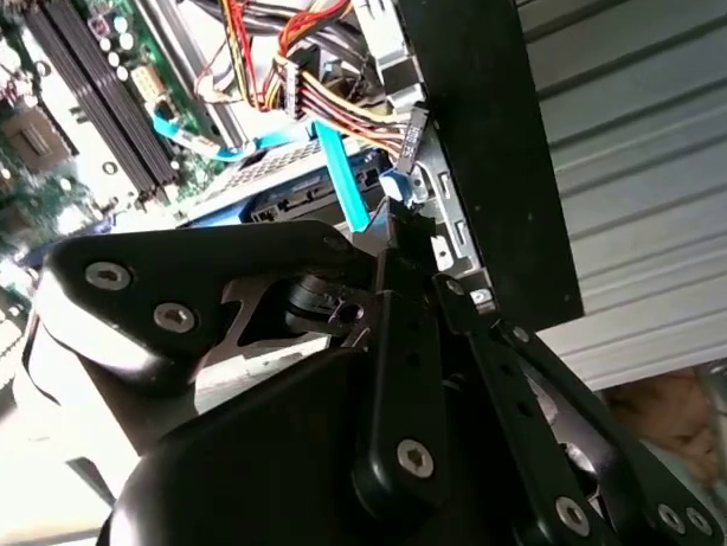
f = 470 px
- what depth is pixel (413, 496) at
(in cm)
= 6.1
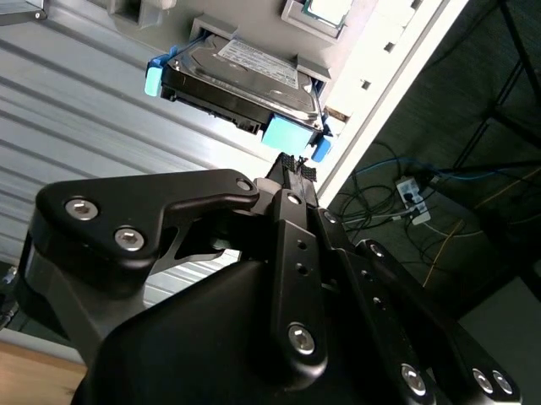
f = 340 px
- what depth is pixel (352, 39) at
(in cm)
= 30.4
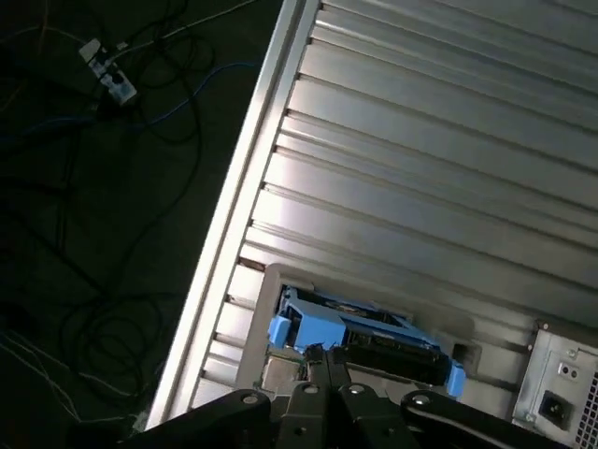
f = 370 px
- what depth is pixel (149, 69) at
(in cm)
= 119.1
